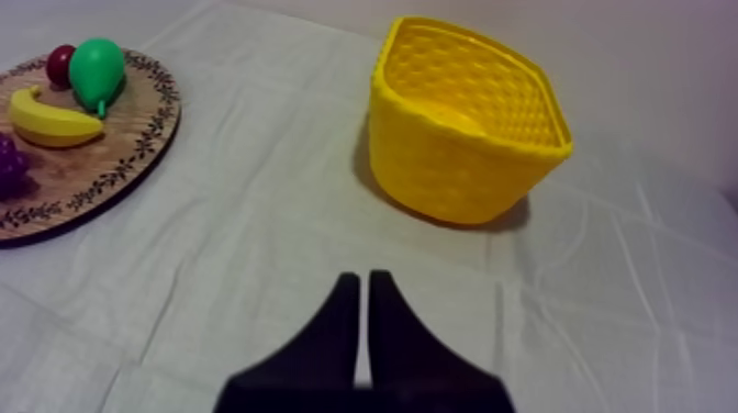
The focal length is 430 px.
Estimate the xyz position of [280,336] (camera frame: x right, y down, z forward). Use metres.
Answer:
(-0.067, 0.085, 0.269)

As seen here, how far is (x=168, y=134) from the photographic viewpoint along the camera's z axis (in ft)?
1.151

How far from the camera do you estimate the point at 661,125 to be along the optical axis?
617 mm

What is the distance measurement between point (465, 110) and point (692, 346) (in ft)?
1.275

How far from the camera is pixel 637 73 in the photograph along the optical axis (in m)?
0.572

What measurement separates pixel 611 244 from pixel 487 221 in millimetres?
164

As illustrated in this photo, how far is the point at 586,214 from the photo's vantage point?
0.455 m

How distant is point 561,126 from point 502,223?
11.0 cm

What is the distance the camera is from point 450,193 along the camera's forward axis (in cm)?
35.0

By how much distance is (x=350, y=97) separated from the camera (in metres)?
0.480

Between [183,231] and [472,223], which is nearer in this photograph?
[183,231]

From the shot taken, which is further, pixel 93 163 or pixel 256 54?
pixel 256 54

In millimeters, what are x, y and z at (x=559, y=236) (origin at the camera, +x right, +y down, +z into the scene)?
(184, 30, 414)

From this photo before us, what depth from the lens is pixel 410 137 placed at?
0.318m

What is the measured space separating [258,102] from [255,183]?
0.403 feet

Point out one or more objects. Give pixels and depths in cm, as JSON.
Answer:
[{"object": "banana", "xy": [51, 120], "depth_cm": 29.7}, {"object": "yellow basket", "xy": [461, 143], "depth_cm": 30.5}, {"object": "tabletop", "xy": [276, 220], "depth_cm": 33.5}, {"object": "wooden board", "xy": [132, 165], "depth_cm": 31.8}]

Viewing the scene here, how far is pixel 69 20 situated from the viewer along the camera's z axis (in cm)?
46.7
